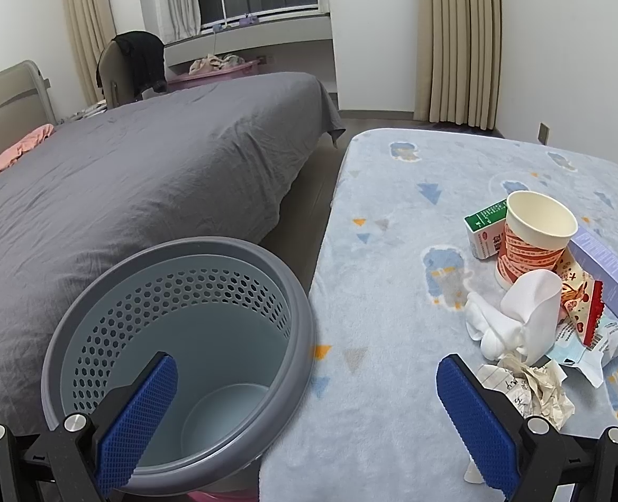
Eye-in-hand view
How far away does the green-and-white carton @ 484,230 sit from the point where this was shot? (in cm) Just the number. 28.2
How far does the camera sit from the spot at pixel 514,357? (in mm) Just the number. 181
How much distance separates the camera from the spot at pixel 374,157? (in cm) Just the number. 50.8
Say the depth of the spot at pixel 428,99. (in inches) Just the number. 70.4
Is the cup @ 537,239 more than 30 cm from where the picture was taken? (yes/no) No.
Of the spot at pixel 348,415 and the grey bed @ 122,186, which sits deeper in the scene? grey bed @ 122,186
